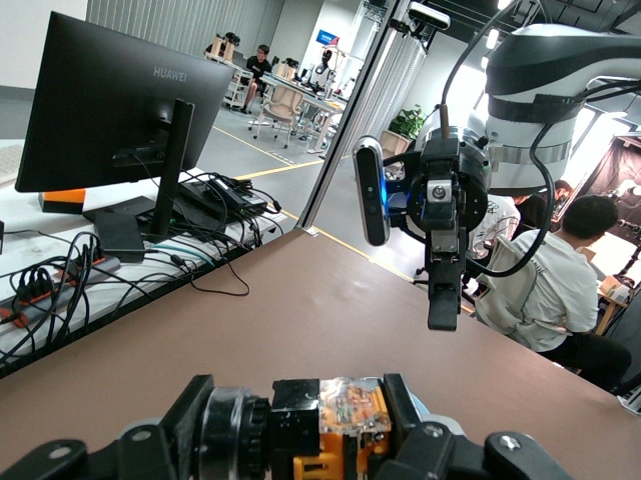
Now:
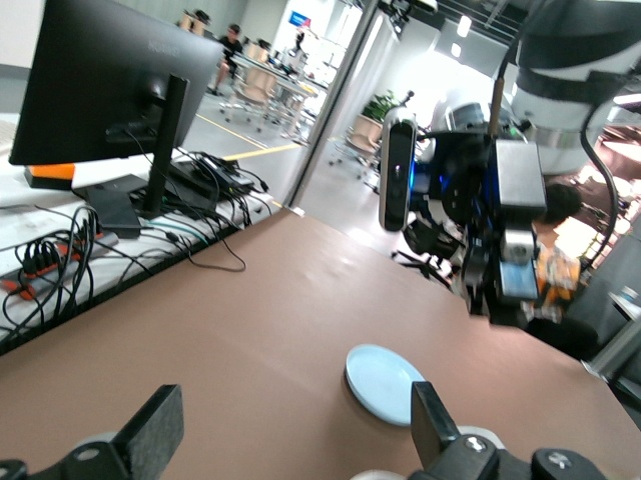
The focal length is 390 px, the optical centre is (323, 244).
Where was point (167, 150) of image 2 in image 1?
[174, 173]
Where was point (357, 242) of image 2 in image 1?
[372, 263]
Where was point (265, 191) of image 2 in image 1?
[279, 211]
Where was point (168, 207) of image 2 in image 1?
[177, 229]
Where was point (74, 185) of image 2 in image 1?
[85, 209]
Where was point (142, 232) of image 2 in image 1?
[146, 256]
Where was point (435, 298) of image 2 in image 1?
hidden
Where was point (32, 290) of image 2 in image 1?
[24, 318]
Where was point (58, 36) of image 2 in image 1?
[60, 68]
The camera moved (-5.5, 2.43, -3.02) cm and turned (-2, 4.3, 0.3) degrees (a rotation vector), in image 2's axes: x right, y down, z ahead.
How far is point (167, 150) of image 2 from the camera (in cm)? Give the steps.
In image 1: (174, 173)
Lens distortion: small
Corrected for the turn = (174, 173) rotated by (2, -4.3, -0.3) degrees = (138, 157)
Shift in x = 138 − 167 = -29 px
Pixels from centre = 138 − 323 = -185 px
Depth = (focal length × move right − pixels from centre × move ahead) / shift = (390 × (-5.5) − (-185) × (-3.02)) / (-29) = (-2145 − 558.7) / (-29) = -2703.7 / (-29) = 93.2 cm
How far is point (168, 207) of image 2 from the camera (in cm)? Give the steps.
In image 1: (177, 229)
Lens distortion: small
Corrected for the turn = (177, 229) rotated by (2, -4.3, -0.3) degrees = (142, 216)
Shift in x = 142 − 168 = -26 px
Pixels from centre = 142 − 323 = -181 px
Depth = (focal length × move right − pixels from centre × move ahead) / shift = (390 × (-5.5) − (-181) × (-3.02)) / (-26) = (-2145 − 546.62) / (-26) = -2691.62 / (-26) = 103.5 cm
